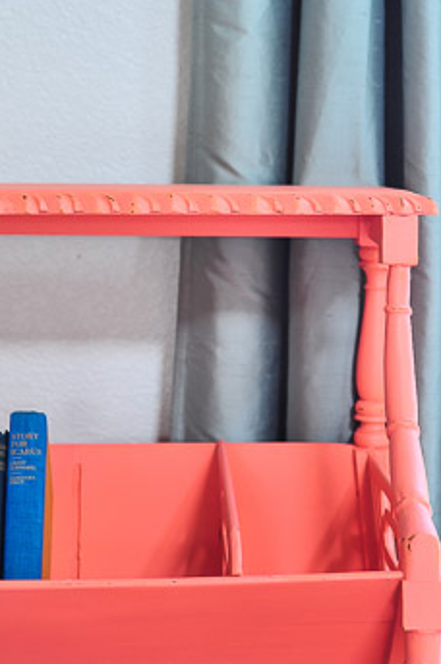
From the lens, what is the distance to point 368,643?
97 centimetres

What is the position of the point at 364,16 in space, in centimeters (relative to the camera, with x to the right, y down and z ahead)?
(15, -33, 116)

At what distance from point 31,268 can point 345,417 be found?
0.39 metres

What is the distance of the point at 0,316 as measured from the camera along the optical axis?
128 centimetres

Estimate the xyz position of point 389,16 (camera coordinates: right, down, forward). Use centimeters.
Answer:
(18, -34, 122)

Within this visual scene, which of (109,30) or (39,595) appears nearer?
(39,595)

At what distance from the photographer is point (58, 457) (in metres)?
1.18

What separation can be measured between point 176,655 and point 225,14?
645 mm

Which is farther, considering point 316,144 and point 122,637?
point 316,144

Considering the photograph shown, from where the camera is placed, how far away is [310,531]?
46.3 inches

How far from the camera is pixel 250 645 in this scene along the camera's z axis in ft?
3.16

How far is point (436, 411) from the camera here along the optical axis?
119cm

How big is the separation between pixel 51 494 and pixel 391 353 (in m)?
0.38

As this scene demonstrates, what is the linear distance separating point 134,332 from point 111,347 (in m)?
0.03

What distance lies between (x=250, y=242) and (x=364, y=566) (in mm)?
356

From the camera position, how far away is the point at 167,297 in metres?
1.29

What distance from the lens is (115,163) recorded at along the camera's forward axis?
1.26m

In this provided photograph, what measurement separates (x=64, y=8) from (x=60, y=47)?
43 millimetres

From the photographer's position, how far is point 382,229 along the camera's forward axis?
3.28 feet

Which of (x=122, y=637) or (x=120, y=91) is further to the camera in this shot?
(x=120, y=91)

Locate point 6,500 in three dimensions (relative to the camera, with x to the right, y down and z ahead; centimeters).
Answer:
(-19, 15, 102)
